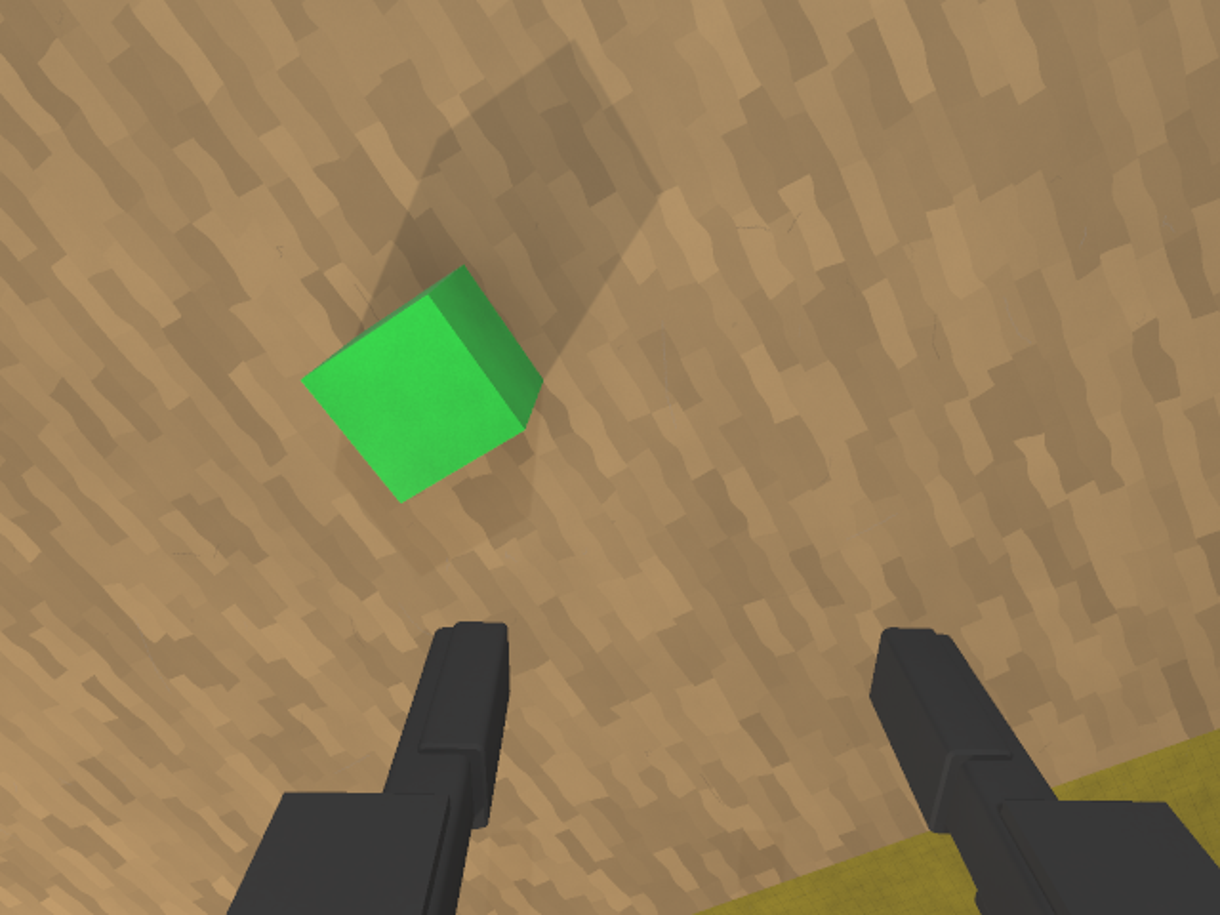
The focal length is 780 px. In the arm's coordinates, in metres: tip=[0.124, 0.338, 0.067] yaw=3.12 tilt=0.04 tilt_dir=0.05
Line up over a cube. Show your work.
Cube: pixel (429, 386)
Spot straight below the gripper: (668, 394)
Gap right in the picture ≈ -0.071 m
Gap up in the picture ≈ 0.016 m
Picture right, in the arm's axes = (cos(yaw), sin(yaw)) = (cos(3.12), sin(3.12)) = (-1.000, 0.022)
Picture up, in the arm's axes = (-sin(yaw), cos(yaw)) = (-0.022, -1.000)
Move = gap right × picture right + gap up × picture up = -0.071 × (-1.000, 0.022) + 0.016 × (-0.022, -1.000) = (0.071, -0.018) m
New position = tip + move = (0.124, 0.338) + (0.071, -0.018) = (0.195, 0.320) m
Distance to move = √(0.071² + (-0.018)²) = 0.073 m
Already lined up (within 0.02 m)? 0.073 ≥ 0.02, so no
